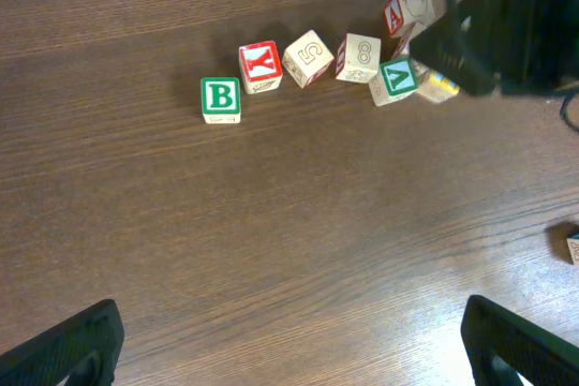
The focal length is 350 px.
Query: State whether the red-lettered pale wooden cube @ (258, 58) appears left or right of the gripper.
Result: left
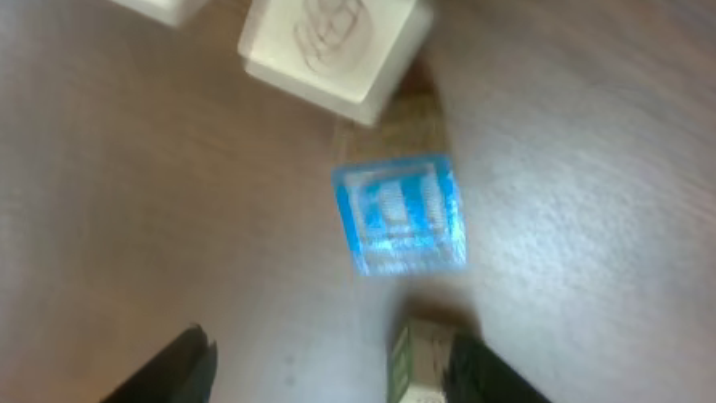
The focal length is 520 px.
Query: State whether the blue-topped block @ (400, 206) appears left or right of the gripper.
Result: right
